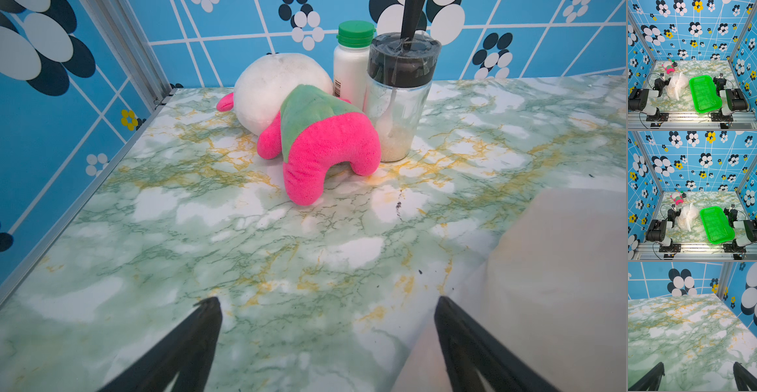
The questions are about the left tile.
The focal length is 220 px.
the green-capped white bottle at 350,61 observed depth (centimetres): 24.8
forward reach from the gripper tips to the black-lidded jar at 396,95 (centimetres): 15.2
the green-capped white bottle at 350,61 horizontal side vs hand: right
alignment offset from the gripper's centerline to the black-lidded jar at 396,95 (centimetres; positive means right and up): [+6.7, +6.3]
